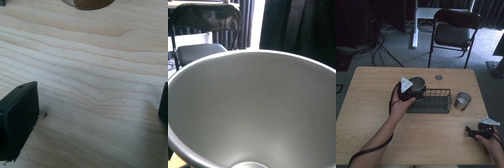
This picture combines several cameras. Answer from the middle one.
Input: Guess how far the spot at [334, 41] is from the lens. Answer in feet.
Output: 3.8 feet
Input: Distance from the spot at [255, 25] to the spot at [284, 9] in feet?
Output: 3.5 feet
Input: Given the spot at [255, 25] and the spot at [284, 9], return the one farther from the camera.
Output: The spot at [255, 25]
Input: Given the spot at [180, 48] and the spot at [209, 41], return the one farther from the camera.
Output: The spot at [209, 41]
Input: Please compare the spot at [327, 48] and the spot at [176, 31] and say which is nearer to the camera.
Output: The spot at [327, 48]
